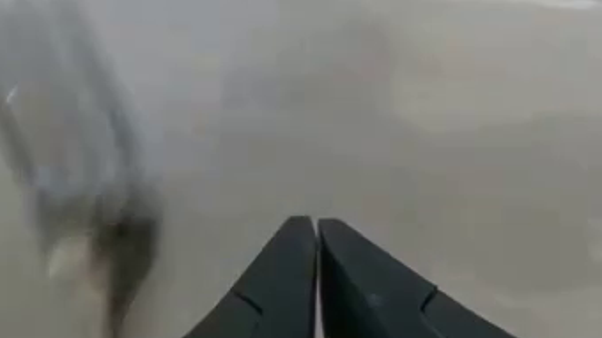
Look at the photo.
The depth of pixel (x=441, y=61) is 0.12 m.
Given pixel (x=434, y=324) and pixel (x=560, y=154), the farther one from the lens is pixel (x=560, y=154).
The camera sees pixel (x=482, y=255) at a depth of 0.13 m.
Pixel (x=441, y=61) and pixel (x=342, y=184) sit about 0.03 m from each other.
The picture puts pixel (x=197, y=218) at a depth of 0.13 m.
From the viewpoint of this photo, pixel (x=342, y=184) is 0.13 m away.
The range from the camera to pixel (x=57, y=291) is 0.13 m.
Pixel (x=197, y=218) and pixel (x=434, y=324) are 0.07 m apart.
